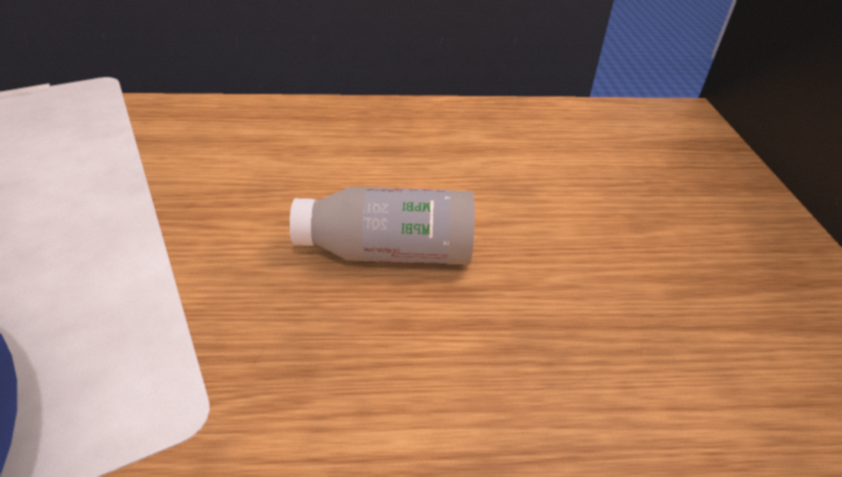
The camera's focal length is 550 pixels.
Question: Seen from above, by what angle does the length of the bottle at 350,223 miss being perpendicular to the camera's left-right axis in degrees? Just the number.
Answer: 90

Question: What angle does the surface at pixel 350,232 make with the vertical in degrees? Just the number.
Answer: 28

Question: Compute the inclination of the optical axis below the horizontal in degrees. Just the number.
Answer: 41

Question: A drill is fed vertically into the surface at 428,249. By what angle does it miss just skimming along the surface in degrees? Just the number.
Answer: 2

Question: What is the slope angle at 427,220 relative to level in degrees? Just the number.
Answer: 41

